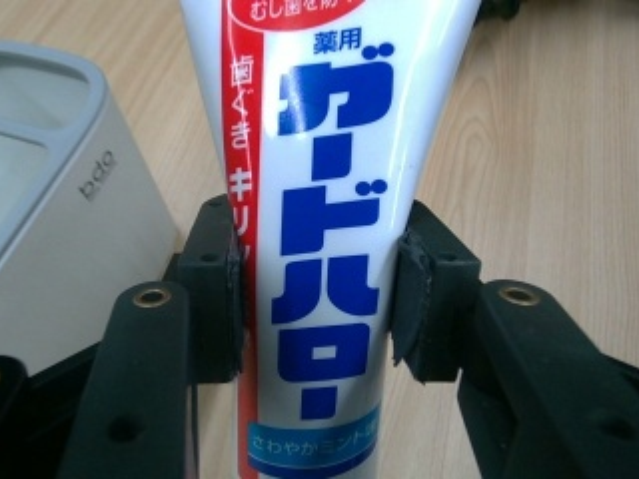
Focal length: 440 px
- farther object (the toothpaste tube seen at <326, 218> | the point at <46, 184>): the point at <46, 184>
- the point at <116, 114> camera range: 149 mm
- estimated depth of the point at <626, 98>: 295 mm
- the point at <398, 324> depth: 93 mm
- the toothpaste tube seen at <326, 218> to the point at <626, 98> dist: 298 mm
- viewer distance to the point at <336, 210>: 86 mm
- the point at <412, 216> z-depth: 98 mm
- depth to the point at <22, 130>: 135 mm
